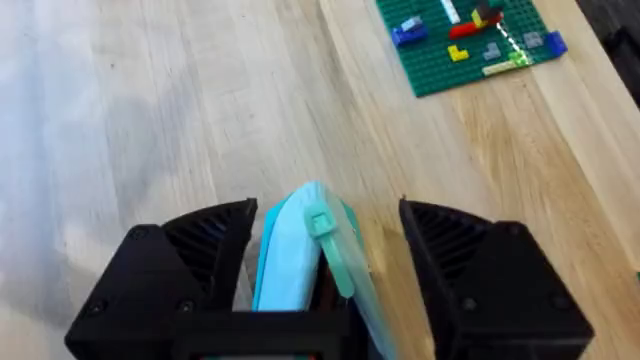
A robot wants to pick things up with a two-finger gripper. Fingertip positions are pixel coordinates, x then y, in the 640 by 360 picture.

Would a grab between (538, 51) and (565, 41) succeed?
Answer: Yes

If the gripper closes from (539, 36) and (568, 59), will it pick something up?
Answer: No

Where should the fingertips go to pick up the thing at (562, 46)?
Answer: [[538, 50], [567, 42]]

